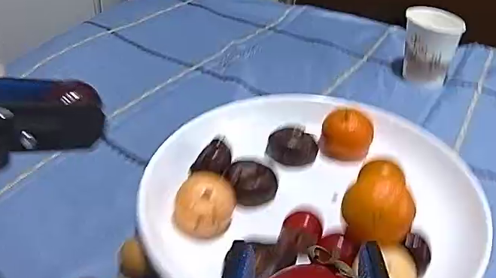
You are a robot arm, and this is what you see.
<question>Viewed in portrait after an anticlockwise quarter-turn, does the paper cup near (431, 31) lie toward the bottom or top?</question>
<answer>top</answer>
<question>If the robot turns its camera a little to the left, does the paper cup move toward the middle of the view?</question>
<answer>no</answer>
